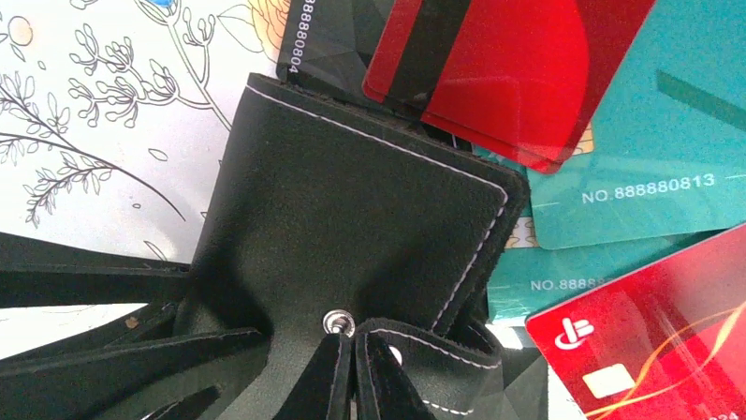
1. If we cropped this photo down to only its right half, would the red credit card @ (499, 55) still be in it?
yes
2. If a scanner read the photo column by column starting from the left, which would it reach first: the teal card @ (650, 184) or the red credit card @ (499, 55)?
the red credit card
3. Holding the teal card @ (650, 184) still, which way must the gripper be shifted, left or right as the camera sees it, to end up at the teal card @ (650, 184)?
right
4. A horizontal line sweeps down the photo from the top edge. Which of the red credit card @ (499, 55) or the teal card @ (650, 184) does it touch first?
the red credit card
